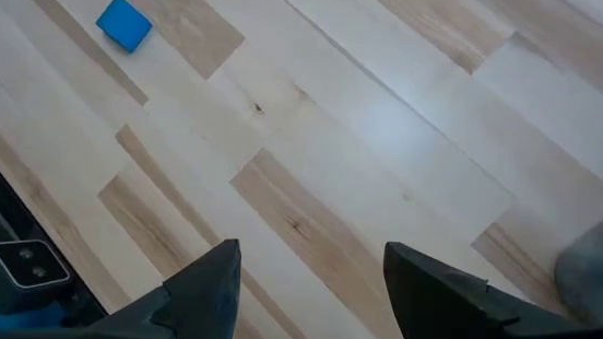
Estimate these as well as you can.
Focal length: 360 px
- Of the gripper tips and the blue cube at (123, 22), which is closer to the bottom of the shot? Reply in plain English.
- The gripper tips are closer to the bottom edge than the blue cube at (123, 22).
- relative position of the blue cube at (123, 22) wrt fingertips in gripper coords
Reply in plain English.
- 13.8 centimeters to the left, 8.6 centimeters up and 22.0 centimeters forward in the hand's frame.
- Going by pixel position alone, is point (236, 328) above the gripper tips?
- No.
